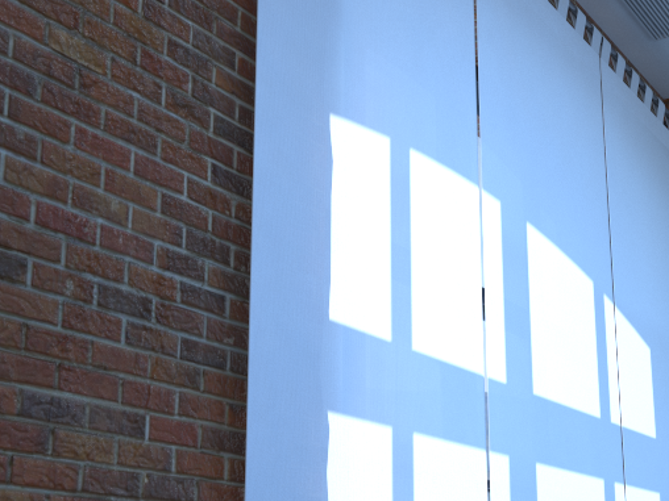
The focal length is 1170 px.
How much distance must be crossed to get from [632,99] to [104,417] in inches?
160

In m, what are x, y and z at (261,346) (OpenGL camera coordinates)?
(-0.18, -0.23, -2.84)

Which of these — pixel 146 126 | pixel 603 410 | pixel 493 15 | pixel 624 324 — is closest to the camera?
pixel 146 126

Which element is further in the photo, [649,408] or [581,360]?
[649,408]

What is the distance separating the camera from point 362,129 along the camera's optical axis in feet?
11.3

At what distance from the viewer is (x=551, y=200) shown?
4.67 m

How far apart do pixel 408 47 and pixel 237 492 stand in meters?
1.65

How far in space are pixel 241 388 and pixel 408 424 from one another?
716 mm

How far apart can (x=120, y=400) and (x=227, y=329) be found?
43 centimetres

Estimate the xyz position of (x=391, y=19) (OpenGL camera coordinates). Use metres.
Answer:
(0.18, 0.73, -3.71)

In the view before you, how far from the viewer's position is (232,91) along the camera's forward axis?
3.04 m

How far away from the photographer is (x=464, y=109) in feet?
13.4

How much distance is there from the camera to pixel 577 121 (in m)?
5.08

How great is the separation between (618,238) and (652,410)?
816 millimetres

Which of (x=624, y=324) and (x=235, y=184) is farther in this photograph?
(x=624, y=324)

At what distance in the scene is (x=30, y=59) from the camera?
7.99 ft

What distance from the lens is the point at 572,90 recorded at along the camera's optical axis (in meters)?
5.08

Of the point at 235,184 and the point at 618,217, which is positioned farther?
the point at 618,217

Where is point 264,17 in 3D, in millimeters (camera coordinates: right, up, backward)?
(-185, 612, -3079)

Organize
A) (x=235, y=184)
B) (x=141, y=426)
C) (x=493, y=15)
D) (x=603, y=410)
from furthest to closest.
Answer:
(x=603, y=410) → (x=493, y=15) → (x=235, y=184) → (x=141, y=426)

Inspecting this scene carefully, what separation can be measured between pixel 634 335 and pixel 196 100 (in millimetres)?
3047

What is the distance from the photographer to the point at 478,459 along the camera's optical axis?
3.77 metres

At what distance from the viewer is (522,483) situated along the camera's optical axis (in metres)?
4.03
